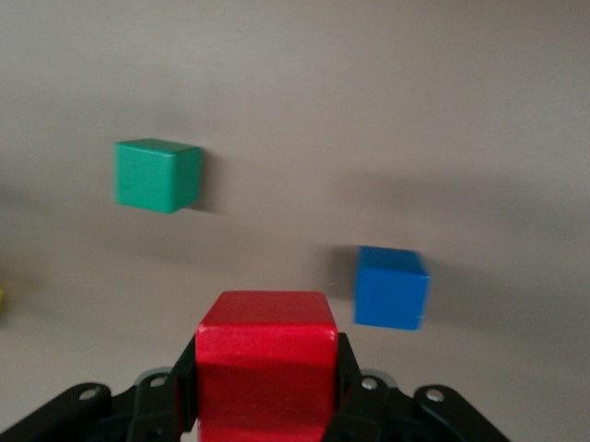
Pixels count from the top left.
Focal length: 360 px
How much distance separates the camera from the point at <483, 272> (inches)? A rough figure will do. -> Its depth is about 12 in.
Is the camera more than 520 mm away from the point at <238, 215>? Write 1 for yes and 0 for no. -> 0
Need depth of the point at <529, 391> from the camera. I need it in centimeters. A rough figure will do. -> Approximately 32 cm.
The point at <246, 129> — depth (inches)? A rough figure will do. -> Depth: 12 in.
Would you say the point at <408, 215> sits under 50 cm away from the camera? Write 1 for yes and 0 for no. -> 1
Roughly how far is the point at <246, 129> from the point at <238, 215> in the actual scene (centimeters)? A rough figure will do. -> Roughly 8 cm in a straight line.
